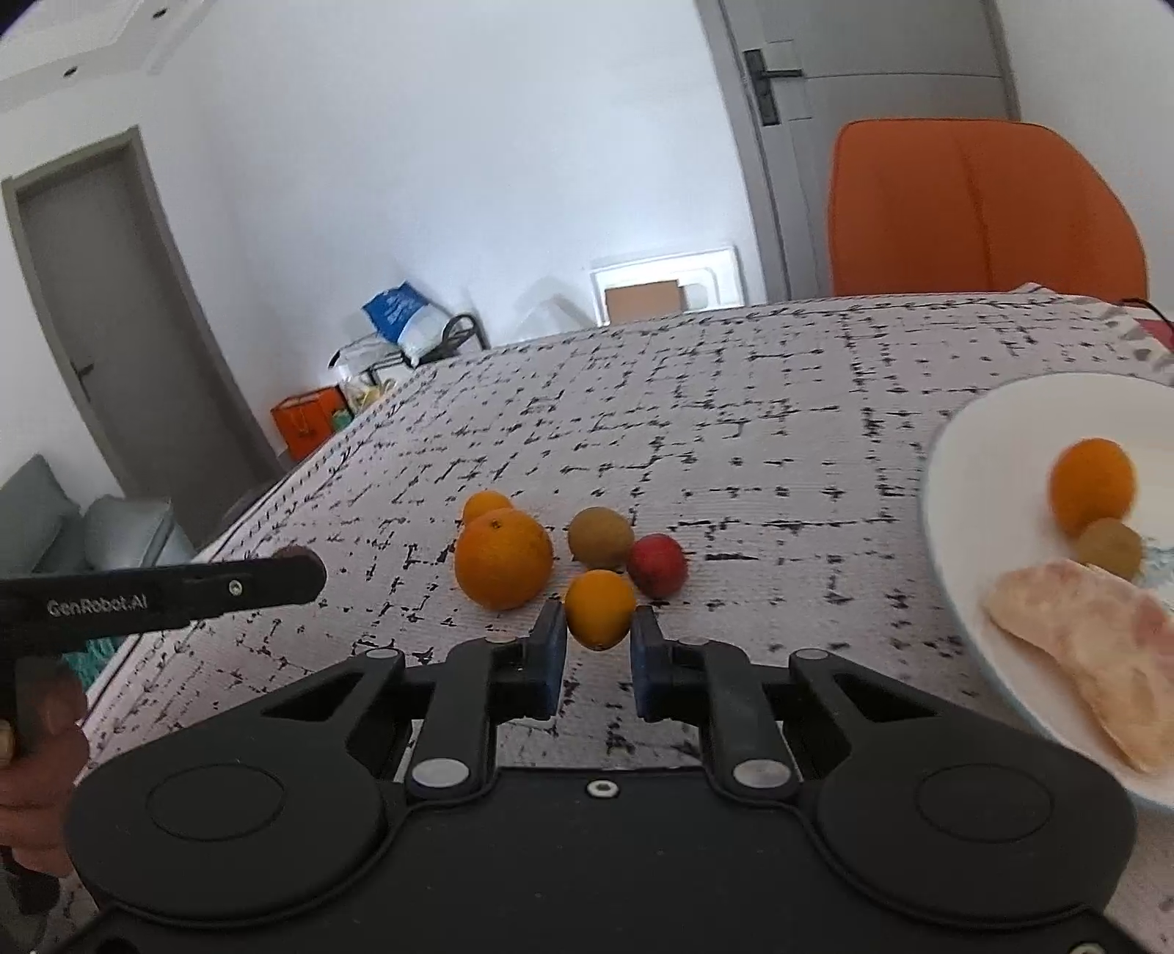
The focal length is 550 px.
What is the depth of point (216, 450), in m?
2.258
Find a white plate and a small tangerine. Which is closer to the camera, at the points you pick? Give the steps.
White plate: pixel (954, 470), depth ≈ 16.4 cm
Small tangerine: pixel (600, 607), depth ≈ 13.0 cm
Comparison: 13.0 < 16.4
Answer: small tangerine
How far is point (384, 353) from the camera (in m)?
1.937
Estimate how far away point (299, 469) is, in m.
0.427
